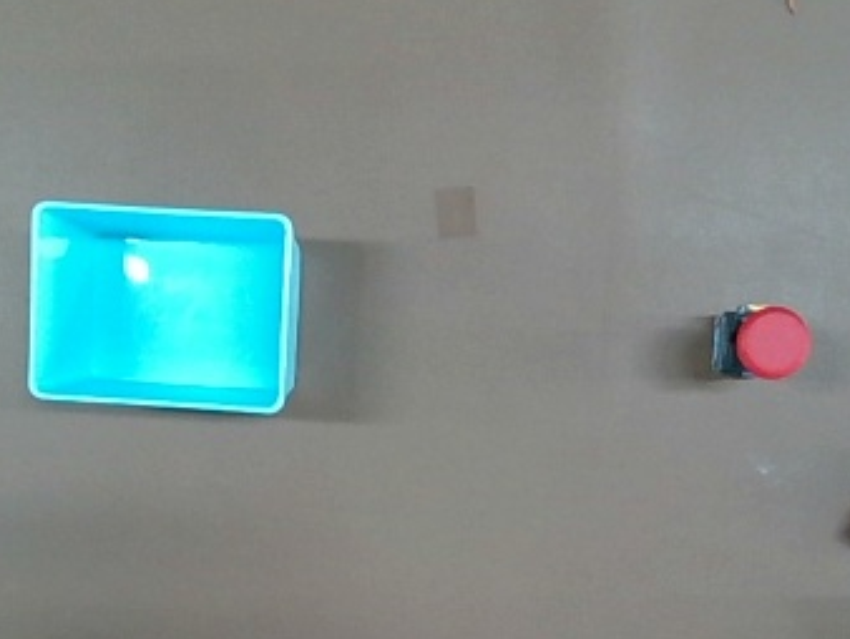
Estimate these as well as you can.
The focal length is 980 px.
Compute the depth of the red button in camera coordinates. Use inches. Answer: 20.3
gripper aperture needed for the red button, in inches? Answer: 1.6
